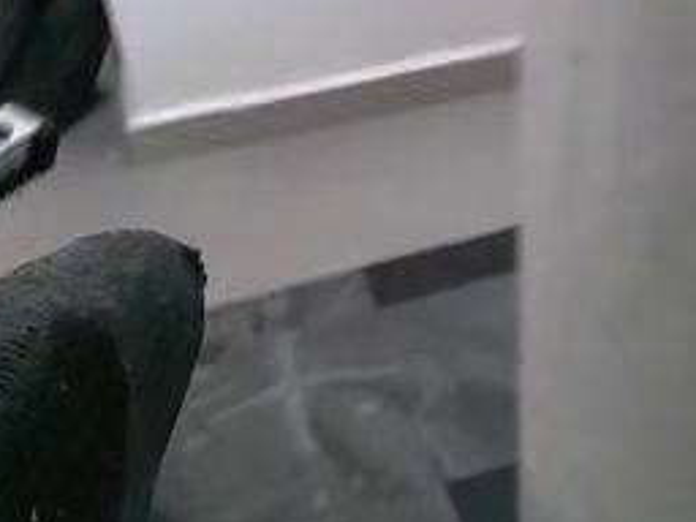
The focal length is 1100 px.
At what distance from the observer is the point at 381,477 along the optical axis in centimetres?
28.2

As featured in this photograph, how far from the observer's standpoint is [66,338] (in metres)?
0.076

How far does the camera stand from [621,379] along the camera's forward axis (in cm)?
6.5

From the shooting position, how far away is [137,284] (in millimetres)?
87

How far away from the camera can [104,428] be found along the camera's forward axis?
0.078 m

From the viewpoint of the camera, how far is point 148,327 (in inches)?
3.36

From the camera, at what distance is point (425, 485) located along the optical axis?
28.0 cm

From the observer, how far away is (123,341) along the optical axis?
0.081m

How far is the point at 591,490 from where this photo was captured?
0.072 metres
